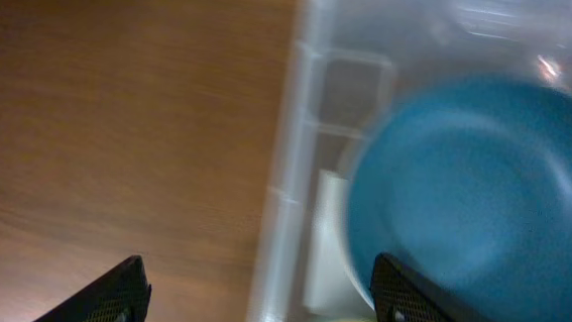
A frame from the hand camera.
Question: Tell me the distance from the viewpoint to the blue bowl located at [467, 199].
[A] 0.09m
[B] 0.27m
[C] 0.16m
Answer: [B] 0.27m

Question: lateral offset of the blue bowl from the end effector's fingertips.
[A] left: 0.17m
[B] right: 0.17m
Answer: [B] right: 0.17m

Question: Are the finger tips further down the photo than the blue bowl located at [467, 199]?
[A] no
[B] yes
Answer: [B] yes

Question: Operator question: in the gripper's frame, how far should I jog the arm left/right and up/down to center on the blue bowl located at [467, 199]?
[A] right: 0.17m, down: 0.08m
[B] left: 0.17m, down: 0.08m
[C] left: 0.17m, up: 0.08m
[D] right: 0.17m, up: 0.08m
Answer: [A] right: 0.17m, down: 0.08m

